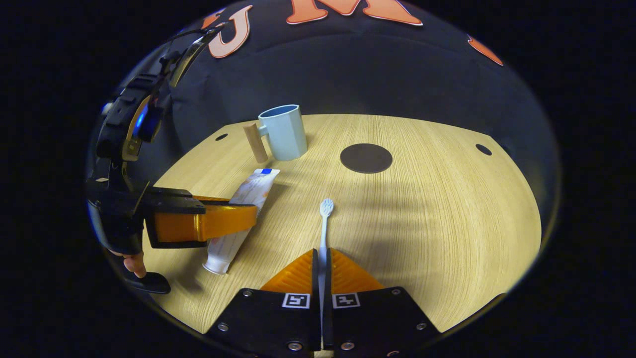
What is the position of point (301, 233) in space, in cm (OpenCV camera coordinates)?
(-2.1, 6.4, 17.1)

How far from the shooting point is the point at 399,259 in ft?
0.425

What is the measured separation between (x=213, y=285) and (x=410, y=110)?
0.606 metres

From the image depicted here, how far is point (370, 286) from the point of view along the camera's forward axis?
77 millimetres

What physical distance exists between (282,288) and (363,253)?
0.095 metres

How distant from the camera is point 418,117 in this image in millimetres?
378

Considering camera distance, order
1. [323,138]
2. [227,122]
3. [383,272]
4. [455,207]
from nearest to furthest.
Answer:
[383,272]
[455,207]
[323,138]
[227,122]

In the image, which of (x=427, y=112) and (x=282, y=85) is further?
(x=282, y=85)

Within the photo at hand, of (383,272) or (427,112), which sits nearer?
(383,272)

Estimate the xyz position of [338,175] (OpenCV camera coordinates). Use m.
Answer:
(0.027, -0.014, 0.237)

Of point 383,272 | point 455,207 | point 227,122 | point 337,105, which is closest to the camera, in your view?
point 383,272

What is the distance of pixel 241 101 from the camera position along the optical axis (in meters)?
0.473

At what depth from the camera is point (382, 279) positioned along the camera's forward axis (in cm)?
11.7

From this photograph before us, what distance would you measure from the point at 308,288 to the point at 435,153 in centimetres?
32.2

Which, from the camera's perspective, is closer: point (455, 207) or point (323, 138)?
point (455, 207)

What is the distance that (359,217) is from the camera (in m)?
0.177

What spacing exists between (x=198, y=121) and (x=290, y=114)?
565 mm

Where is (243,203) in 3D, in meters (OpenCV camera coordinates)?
(-0.087, 0.026, 0.166)

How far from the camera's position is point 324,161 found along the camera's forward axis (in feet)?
0.885

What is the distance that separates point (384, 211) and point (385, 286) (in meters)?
0.100

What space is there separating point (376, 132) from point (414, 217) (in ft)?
0.829

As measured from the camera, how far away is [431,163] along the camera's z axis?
0.229 meters

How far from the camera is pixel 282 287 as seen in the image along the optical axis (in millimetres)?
79
